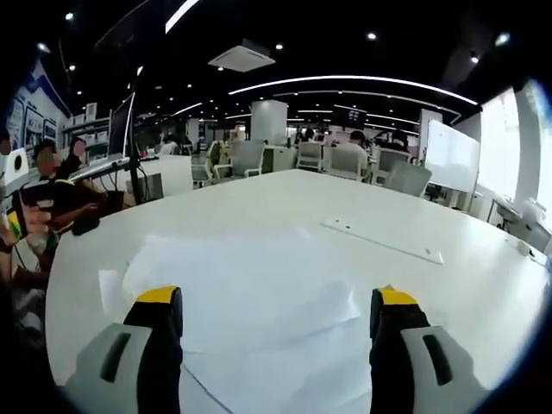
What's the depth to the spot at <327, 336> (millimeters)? 143 mm
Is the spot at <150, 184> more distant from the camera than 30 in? Yes
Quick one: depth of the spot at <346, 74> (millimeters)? 2920 mm
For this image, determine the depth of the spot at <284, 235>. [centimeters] 34.1 cm
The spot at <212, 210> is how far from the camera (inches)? 17.3 in
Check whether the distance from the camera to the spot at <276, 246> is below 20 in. Yes
